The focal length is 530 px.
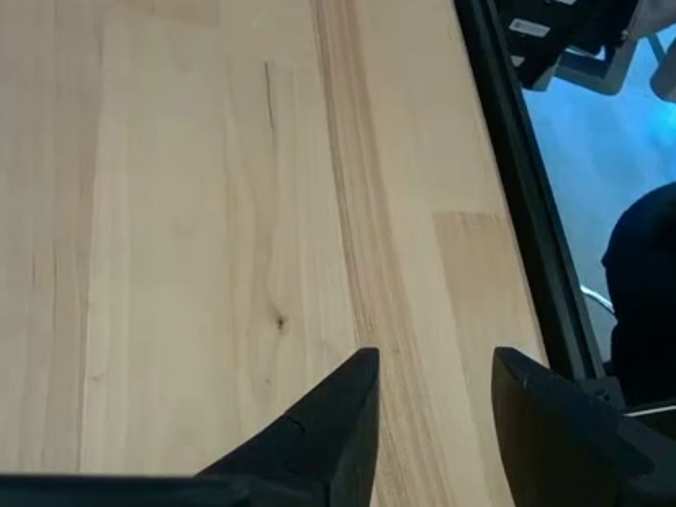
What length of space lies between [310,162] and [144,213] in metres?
0.074

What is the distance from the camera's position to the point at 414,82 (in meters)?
0.286

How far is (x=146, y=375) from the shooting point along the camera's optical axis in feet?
0.591

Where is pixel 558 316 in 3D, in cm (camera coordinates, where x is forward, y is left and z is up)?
(24.3, -10.6, -3.0)

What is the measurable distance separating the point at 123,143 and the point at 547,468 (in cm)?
19.6

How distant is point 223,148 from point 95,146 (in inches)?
1.87

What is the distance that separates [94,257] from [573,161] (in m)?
1.572

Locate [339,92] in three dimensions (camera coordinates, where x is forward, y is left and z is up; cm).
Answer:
(26.5, -0.2, 7.9)

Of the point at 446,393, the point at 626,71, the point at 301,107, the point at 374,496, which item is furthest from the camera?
the point at 626,71

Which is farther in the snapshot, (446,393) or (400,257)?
(400,257)

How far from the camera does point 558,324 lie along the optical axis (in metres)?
0.242

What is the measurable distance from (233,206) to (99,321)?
0.217ft

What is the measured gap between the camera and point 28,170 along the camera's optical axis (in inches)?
7.81

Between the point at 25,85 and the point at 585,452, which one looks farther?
the point at 25,85

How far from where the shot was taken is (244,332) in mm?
197

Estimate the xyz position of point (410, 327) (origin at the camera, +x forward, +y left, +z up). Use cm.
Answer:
(22.0, -3.1, -3.1)

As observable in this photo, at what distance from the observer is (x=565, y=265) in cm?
26.0

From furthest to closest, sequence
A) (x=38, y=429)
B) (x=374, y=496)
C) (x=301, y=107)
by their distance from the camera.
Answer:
(x=301, y=107) → (x=374, y=496) → (x=38, y=429)

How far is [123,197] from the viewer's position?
205 mm

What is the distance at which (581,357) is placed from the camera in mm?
238

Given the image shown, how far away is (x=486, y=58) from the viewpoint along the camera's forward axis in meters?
0.308

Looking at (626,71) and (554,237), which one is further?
(626,71)
